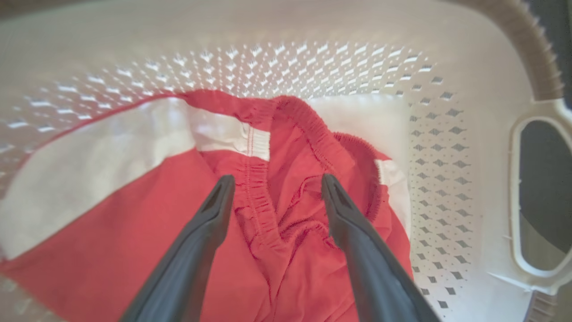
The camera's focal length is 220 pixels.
The Euclidean distance from the surface at x=403, y=191 to the surface at x=359, y=160 measures 2.0 inches.
Measured from the camera, the surface at x=359, y=160 is 7.0 inches away.
Along the camera's viewing axis, the surface at x=403, y=191 is 7.3 inches out.
